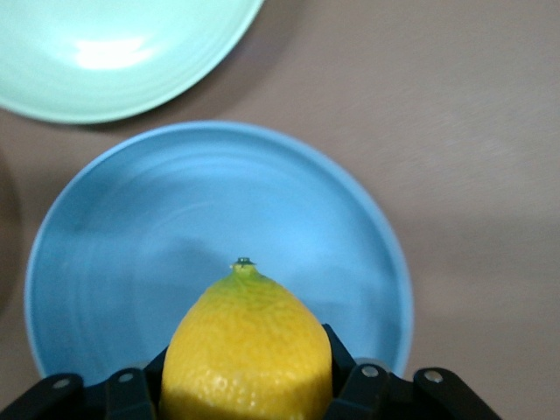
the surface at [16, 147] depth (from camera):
0.20 metres
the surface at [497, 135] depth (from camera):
0.18 metres
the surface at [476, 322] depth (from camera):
0.19 metres
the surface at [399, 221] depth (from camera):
0.19 metres
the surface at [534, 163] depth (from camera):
0.18 metres
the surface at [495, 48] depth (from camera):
0.17 metres
